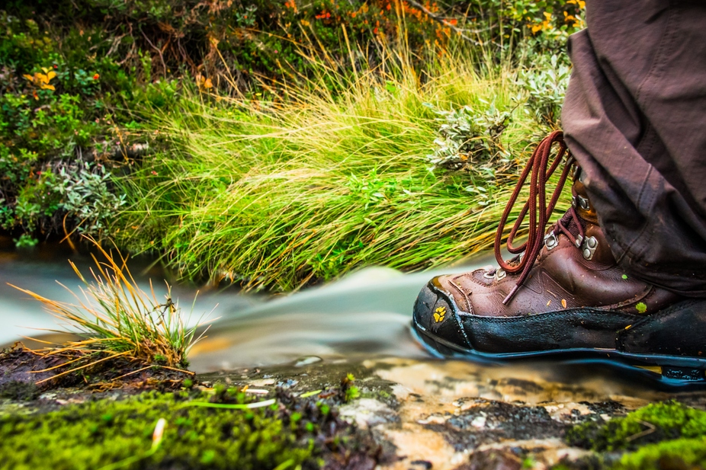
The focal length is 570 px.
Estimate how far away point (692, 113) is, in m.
0.37
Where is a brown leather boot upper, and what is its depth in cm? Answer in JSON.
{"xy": [556, 269], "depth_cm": 48.3}
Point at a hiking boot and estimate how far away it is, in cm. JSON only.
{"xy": [585, 298], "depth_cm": 46.9}
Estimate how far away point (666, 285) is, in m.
0.43
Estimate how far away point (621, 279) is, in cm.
44.9
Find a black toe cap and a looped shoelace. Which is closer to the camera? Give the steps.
Black toe cap: at (439, 315), depth ~ 53.4 cm
Looped shoelace: at (535, 207), depth ~ 46.2 cm
Comparison: 46.2 < 53.4
Answer: looped shoelace
